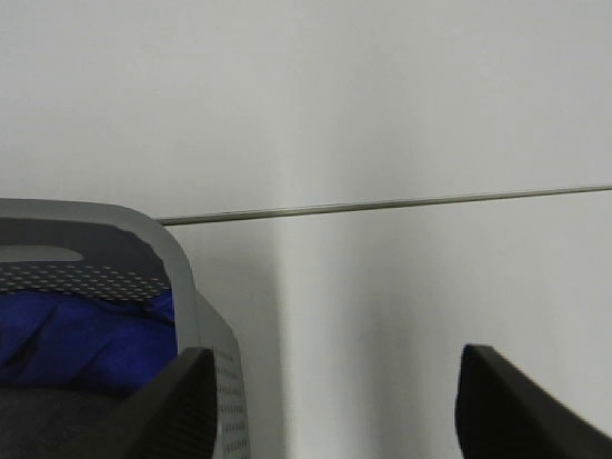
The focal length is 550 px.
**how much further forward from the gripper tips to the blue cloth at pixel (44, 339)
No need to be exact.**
21 cm

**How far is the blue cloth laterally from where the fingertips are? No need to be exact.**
left 18 cm

